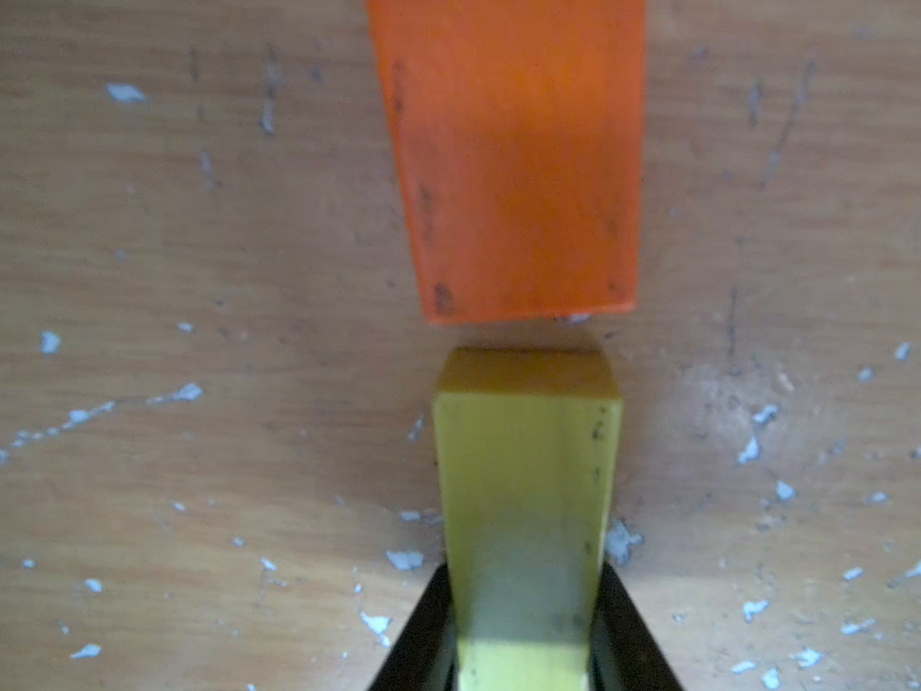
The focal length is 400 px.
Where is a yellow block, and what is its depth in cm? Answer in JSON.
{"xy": [513, 617], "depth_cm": 7.7}
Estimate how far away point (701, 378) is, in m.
0.072
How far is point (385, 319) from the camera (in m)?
0.069
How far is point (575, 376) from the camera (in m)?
0.064
